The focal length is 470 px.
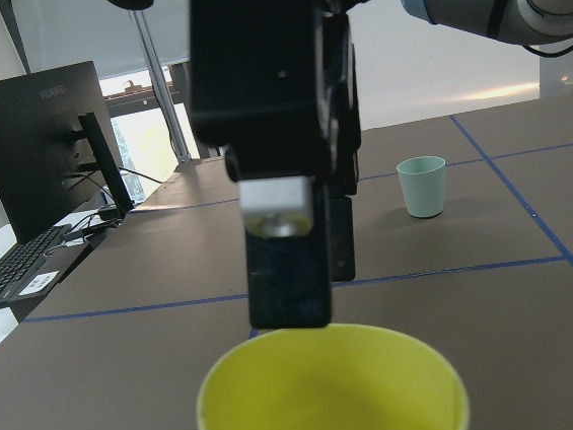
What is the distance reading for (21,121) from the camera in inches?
39.73

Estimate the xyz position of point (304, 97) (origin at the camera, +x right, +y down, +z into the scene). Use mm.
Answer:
(4, -25, 102)

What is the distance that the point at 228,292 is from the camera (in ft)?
2.265

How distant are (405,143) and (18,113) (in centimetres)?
86.5

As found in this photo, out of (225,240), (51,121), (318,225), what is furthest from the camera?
(51,121)

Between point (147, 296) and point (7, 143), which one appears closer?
point (147, 296)

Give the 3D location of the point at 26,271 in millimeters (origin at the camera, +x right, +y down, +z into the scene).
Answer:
(-629, 137, 1151)

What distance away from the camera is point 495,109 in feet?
4.130

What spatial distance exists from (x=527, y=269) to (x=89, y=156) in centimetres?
107.3

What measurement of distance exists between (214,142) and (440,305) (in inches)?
19.92

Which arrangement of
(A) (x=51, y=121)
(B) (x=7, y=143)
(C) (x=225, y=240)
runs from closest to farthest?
(C) (x=225, y=240)
(B) (x=7, y=143)
(A) (x=51, y=121)

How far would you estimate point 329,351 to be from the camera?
163 millimetres

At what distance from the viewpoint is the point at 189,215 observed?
3.340 feet

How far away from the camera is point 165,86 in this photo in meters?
1.375

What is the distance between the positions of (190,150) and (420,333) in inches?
48.35

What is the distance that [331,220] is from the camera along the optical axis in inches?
8.88

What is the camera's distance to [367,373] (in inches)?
6.39

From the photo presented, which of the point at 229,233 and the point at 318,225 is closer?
the point at 318,225

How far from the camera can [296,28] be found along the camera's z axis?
0.105m

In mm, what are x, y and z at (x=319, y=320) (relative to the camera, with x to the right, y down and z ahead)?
(9, 29, 127)

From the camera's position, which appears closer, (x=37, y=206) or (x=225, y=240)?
(x=225, y=240)

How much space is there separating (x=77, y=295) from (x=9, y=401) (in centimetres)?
23.6
